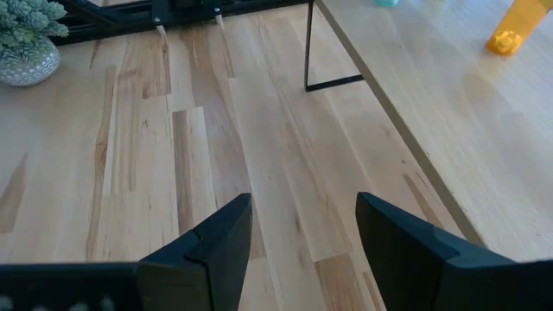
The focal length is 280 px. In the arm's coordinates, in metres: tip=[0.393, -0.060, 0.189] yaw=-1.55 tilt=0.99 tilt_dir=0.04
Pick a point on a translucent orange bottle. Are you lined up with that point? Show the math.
Translucent orange bottle: at (527, 13)
Where the gripper would land if lowered vertically: (300, 295)
Error right in the image ≈ 0.170 m
Error up in the image ≈ 0.155 m
Image right, in the arm's axes = (cos(yaw), sin(yaw)) = (cos(-1.55), sin(-1.55)) = (0.021, -1.000)
Image up, in the arm's axes = (-sin(yaw), cos(yaw)) = (1.000, 0.021)
Move = error right × image right + error up × image up = 0.170 × (0.021, -1.000) + 0.155 × (1.000, 0.021) = (0.159, -0.167) m
Goal = tip + move = (0.393, -0.060) + (0.159, -0.167) = (0.552, -0.227) m
Length of the move = √(0.159² + (-0.167)²) = 0.231 m
Lined up (within 0.02 m)? 0.231 ≥ 0.02, so no
